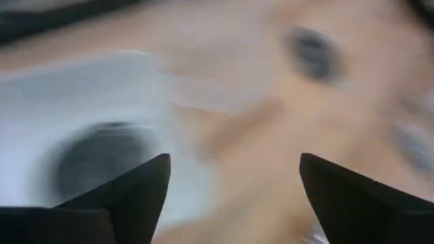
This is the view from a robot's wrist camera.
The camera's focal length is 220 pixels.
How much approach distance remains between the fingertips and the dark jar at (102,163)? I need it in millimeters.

Approximately 92 mm.

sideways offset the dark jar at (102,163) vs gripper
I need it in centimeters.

It's 12.5 cm to the left.

